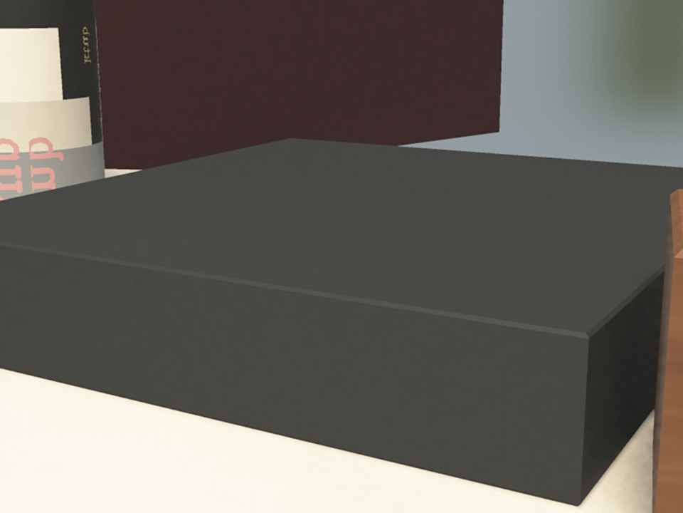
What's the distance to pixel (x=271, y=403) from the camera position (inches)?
Pixel (x=271, y=403) sits about 9.5 inches away.

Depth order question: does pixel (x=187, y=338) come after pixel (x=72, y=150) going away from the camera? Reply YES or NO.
NO

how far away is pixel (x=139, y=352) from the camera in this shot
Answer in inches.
I'd estimate 10.2 inches.

